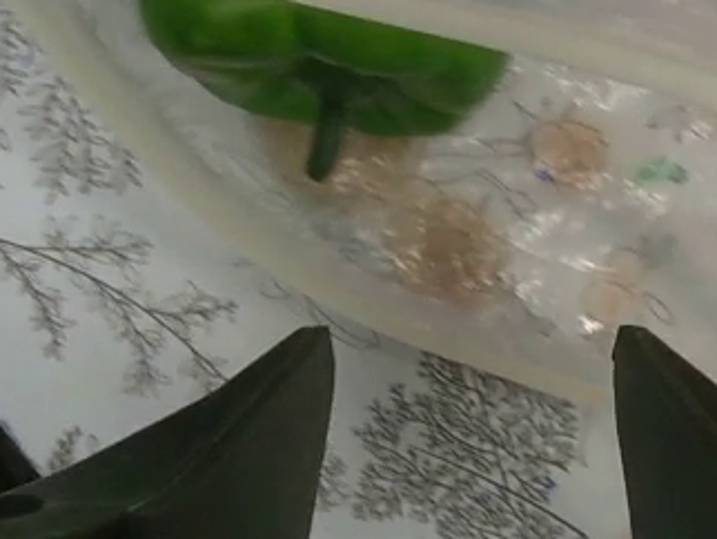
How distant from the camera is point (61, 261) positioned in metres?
0.23

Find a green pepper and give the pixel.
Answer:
[312,61]

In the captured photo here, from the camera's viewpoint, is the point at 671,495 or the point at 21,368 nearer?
the point at 671,495

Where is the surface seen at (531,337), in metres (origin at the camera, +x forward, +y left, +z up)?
(0.215, -0.043, -0.017)

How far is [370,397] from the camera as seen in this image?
22.2 centimetres

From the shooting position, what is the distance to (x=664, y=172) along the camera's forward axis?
20.8cm

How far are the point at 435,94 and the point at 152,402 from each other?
11.2 cm

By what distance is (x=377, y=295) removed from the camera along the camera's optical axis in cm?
22.0

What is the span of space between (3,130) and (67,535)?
0.18 meters

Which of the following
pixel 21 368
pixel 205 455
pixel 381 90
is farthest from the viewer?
pixel 21 368

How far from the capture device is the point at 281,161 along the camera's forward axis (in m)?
0.22

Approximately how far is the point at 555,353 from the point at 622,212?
0.04m

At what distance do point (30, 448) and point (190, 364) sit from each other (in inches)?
1.82

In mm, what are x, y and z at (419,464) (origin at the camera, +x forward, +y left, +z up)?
(221, -16, -49)

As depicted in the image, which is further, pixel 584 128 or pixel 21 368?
pixel 21 368

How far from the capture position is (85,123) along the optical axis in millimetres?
227

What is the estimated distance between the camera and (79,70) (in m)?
0.23

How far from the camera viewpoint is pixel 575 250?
21.2 centimetres
